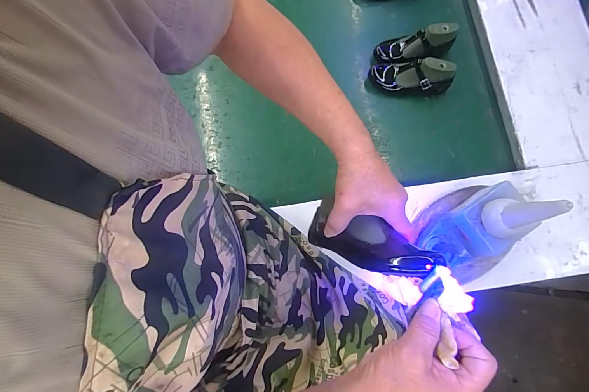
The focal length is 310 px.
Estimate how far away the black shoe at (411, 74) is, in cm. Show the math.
Opposite edges: (368, 75), (455, 76)
True size across the line of sight ~ 21.4 cm
Size in the image = sqrt((455 - 368)**2 + (76 - 75)**2) = 87 px
Depth = focal length * true size / size in the image = 310 * 21.4 / 87 = 76.3 cm
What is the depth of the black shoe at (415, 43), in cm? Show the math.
Opposite edges: (373, 49), (456, 38)
True size across the line of sight ~ 20.7 cm
Size in the image = sqrt((456 - 373)**2 + (49 - 38)**2) = 84 px
Depth = focal length * true size / size in the image = 310 * 20.7 / 84 = 76.4 cm
